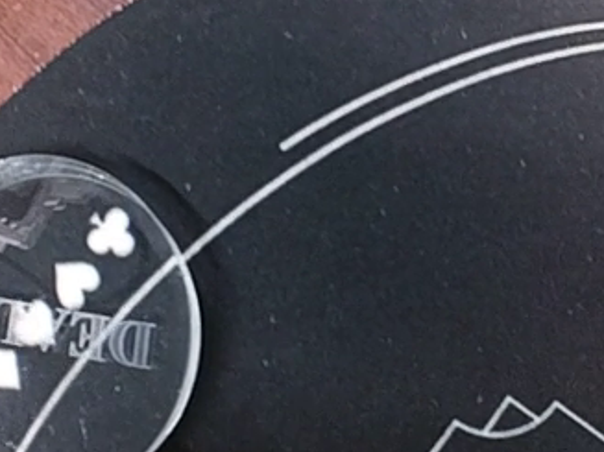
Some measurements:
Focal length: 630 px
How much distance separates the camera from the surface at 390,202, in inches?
4.6

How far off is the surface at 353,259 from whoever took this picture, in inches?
4.5

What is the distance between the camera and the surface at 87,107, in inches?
4.7

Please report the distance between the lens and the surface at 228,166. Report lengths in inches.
4.6

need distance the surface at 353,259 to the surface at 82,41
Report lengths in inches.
2.8

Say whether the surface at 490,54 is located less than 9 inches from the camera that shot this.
Yes

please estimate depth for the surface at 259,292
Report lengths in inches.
4.4

